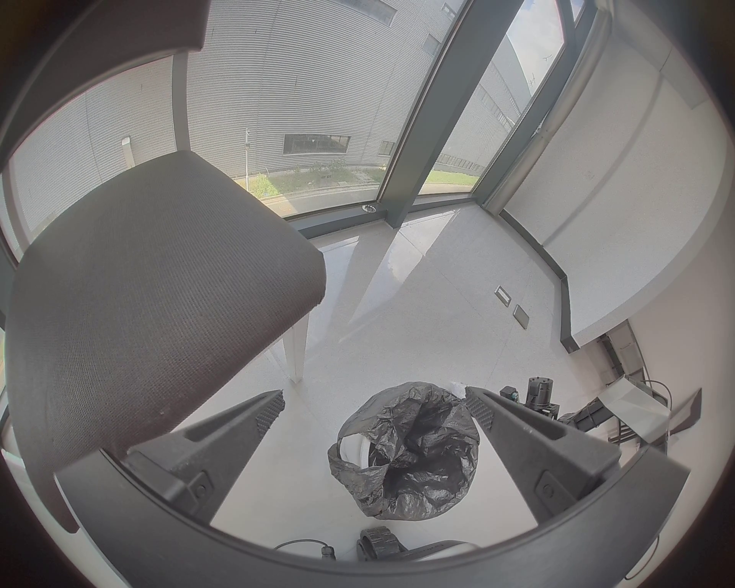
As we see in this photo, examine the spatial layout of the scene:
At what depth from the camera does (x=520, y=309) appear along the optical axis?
3.439 feet

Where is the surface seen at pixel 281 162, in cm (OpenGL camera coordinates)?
(-28.0, 43.0, -53.6)

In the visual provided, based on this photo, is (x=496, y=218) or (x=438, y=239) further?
(x=496, y=218)

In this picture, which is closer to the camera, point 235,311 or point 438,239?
point 235,311

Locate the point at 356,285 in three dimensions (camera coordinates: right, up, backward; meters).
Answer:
(-0.040, 0.034, -0.733)

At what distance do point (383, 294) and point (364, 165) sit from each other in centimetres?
56.9

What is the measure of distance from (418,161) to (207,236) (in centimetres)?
89.1

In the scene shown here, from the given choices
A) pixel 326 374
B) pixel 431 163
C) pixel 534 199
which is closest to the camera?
pixel 326 374

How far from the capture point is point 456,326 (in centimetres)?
78.3

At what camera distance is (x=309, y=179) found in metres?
0.669

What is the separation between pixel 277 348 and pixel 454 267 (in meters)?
0.939

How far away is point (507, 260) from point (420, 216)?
0.818 m

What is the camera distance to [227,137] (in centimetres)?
36.5

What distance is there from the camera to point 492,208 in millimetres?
1831

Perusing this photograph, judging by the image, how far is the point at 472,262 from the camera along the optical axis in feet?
3.718

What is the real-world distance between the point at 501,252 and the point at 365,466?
1.720m

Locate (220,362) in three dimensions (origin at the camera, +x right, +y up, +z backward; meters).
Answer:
(-0.086, -0.039, -0.095)

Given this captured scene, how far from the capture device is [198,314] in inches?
3.78

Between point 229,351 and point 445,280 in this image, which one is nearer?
point 229,351

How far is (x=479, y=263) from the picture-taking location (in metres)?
1.150

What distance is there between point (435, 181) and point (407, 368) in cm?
129.6

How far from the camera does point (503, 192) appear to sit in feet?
5.451

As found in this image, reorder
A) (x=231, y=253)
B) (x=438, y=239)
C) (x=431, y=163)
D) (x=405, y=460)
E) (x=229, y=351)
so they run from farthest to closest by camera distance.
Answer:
(x=438, y=239)
(x=431, y=163)
(x=405, y=460)
(x=231, y=253)
(x=229, y=351)
